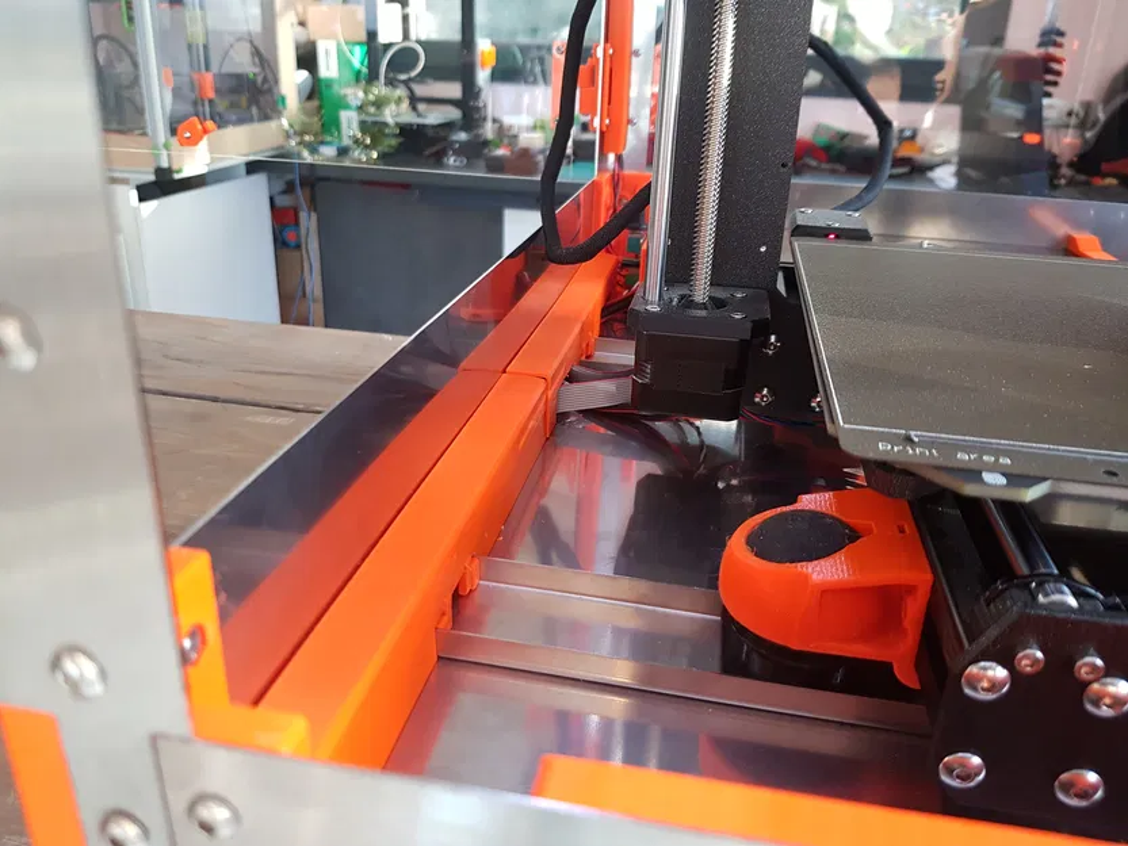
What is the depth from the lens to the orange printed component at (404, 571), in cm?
28.1
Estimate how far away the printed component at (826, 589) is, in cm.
24.5
